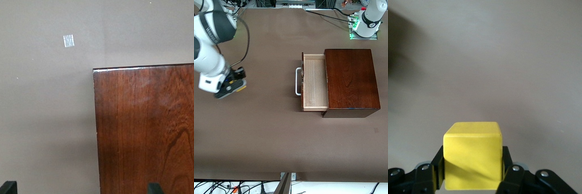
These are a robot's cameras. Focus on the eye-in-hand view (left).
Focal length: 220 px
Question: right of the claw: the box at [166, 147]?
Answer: yes

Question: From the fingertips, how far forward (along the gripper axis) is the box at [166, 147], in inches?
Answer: 9.0 in

